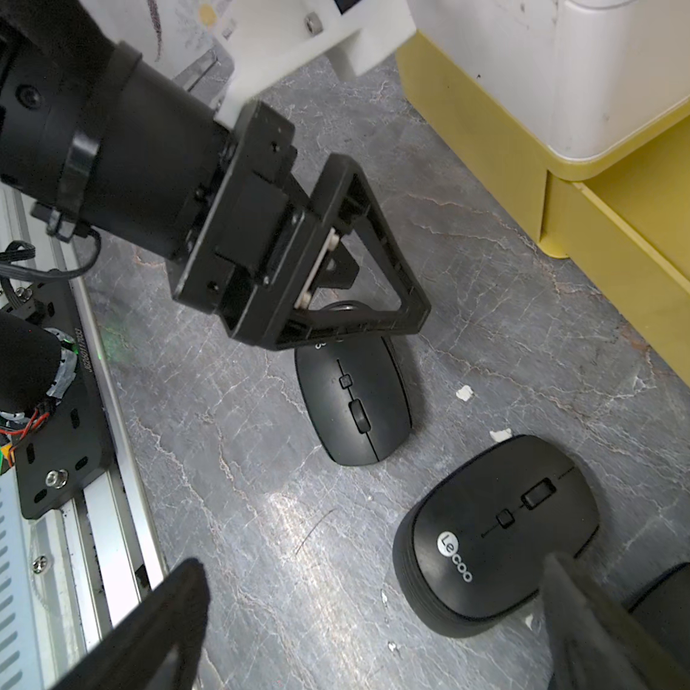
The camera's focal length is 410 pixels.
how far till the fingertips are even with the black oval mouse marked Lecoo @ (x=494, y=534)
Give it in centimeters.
The black oval mouse marked Lecoo @ (x=494, y=534): 6.3 cm.
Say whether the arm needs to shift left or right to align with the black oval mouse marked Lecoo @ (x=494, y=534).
Easy: right.
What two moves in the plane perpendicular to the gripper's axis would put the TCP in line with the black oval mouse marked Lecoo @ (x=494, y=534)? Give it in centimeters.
In the end effector's frame, pointing the fingers straight at the black oval mouse marked Lecoo @ (x=494, y=534) calls for a shift of 5.4 cm to the right and 5.6 cm down.
